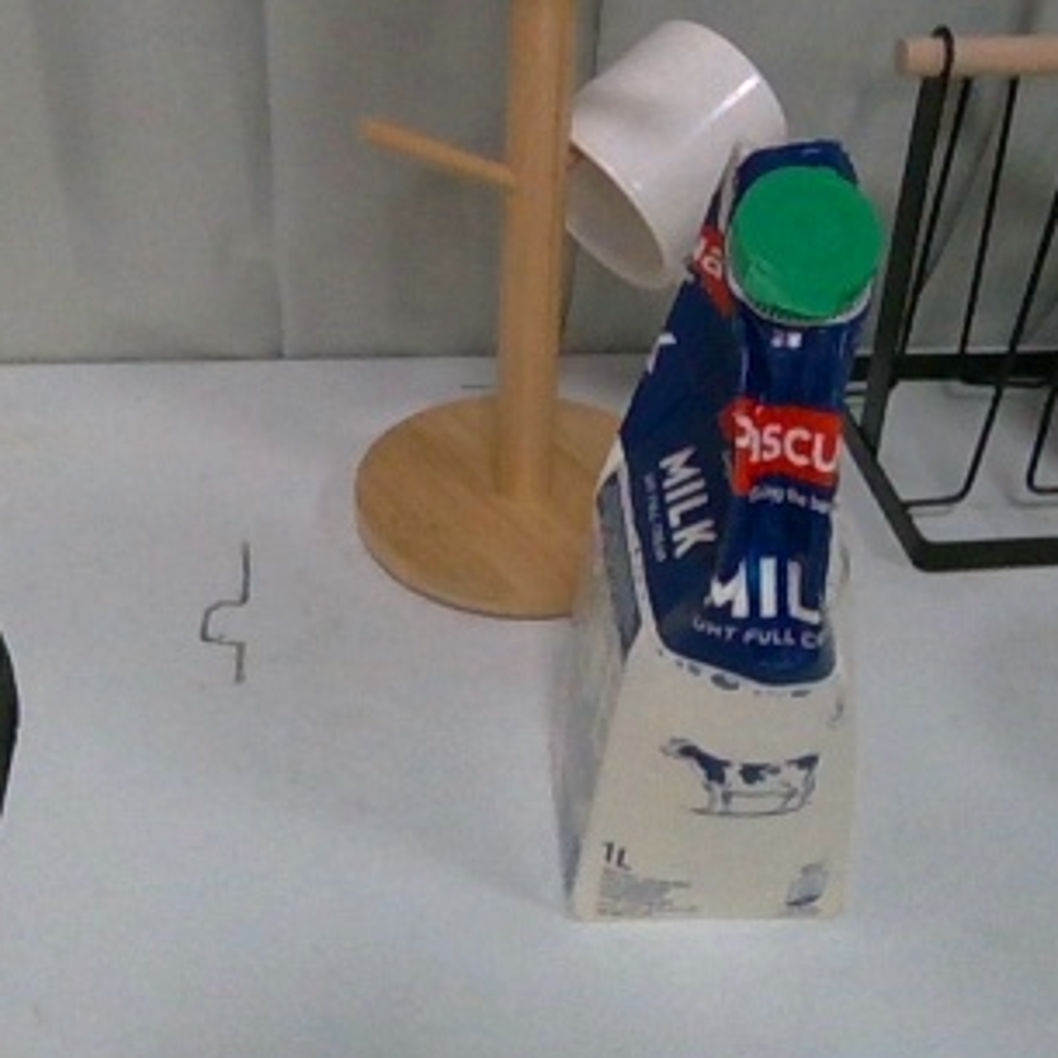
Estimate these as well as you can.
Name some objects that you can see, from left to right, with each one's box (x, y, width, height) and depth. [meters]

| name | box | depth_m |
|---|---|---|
| milk carton | [555, 142, 326, 777] | 0.323 |
| white mug | [565, 21, 222, 267] | 0.448 |

